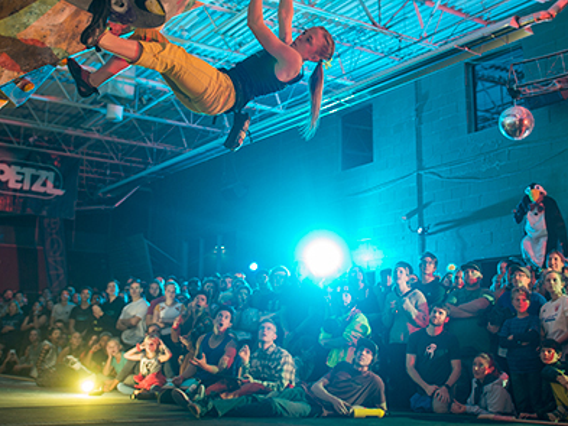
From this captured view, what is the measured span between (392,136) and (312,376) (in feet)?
25.9

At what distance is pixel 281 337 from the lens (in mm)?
8271

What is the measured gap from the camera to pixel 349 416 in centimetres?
617

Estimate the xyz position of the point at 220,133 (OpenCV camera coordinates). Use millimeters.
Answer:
(-1713, -2178, 17636)

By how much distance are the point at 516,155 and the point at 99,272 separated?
16.4 meters

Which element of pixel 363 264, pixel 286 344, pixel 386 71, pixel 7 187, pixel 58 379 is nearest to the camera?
pixel 286 344

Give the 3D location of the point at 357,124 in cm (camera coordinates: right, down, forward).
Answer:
(179, -215, 1561)

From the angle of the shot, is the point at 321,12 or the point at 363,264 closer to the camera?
the point at 321,12

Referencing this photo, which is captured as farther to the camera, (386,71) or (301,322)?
(386,71)

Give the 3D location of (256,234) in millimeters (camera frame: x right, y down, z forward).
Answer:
(-733, 563, 17933)

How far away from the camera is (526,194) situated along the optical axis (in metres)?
10.5

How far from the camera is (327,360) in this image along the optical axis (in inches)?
278

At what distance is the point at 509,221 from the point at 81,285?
16602 mm

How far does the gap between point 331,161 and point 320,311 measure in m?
7.91

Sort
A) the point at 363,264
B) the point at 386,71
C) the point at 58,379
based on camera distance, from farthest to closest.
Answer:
the point at 363,264 > the point at 386,71 > the point at 58,379

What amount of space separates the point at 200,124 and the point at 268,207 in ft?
9.30

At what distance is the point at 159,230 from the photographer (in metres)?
22.1

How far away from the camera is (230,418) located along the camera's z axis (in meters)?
5.98

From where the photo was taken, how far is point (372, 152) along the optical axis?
1549 cm

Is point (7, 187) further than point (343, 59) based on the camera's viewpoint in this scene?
Yes

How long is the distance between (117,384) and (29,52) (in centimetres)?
674

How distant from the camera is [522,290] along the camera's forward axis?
638 centimetres

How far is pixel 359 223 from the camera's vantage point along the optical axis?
1462 cm
